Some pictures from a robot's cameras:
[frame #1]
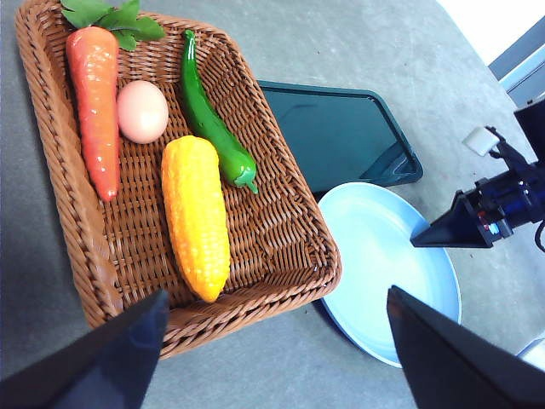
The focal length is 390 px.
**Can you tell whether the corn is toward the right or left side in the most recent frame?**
Left.

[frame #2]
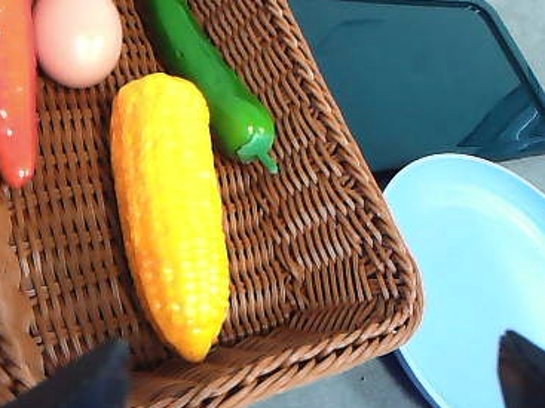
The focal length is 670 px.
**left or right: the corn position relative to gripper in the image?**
Left.

